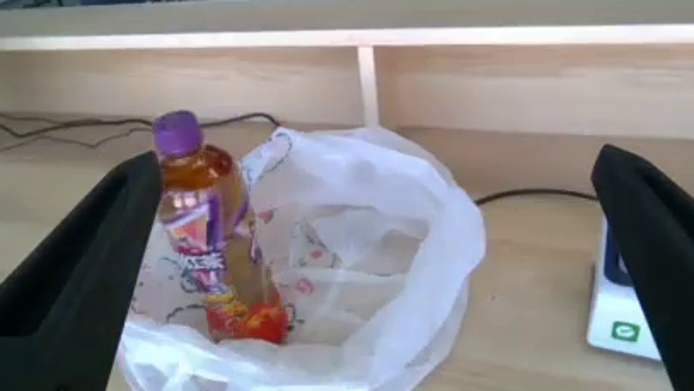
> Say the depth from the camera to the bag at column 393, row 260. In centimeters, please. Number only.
52.0
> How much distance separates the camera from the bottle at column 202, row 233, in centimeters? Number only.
33.2
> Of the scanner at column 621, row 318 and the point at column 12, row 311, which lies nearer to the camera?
point at column 12, row 311
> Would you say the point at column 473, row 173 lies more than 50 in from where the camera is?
No.
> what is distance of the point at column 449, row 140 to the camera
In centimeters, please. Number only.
68.4
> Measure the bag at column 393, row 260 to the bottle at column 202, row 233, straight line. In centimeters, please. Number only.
23.1
